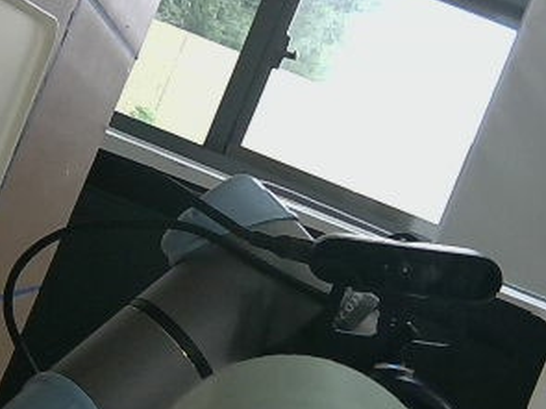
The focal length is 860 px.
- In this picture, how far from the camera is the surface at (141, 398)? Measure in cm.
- 48.7 cm
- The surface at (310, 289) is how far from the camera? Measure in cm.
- 52.9 cm
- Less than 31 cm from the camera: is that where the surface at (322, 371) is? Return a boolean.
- True
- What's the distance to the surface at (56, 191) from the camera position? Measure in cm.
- 120.5 cm
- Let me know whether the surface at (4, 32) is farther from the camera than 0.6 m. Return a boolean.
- True
